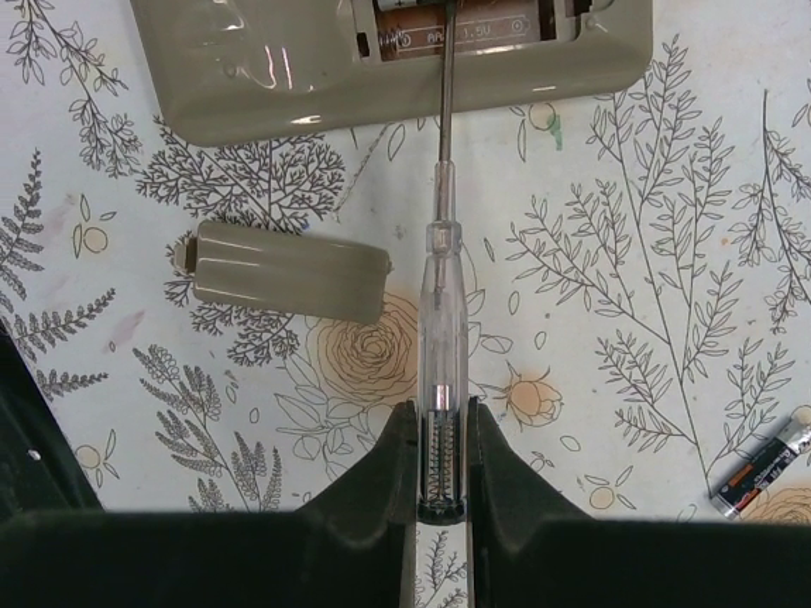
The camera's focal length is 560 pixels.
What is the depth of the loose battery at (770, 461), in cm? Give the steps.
Actual span: about 4.3 cm
Edge pixels: (718, 510), (809, 426)
Span in pixels = sqrt((809 - 718)^2 + (510 - 426)^2) = 124 px
Depth = focal length * actual span / span in pixels = 560 * 4.3 / 124 = 19.4 cm
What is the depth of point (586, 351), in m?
0.185
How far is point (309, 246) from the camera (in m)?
0.164
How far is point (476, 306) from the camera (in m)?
0.178
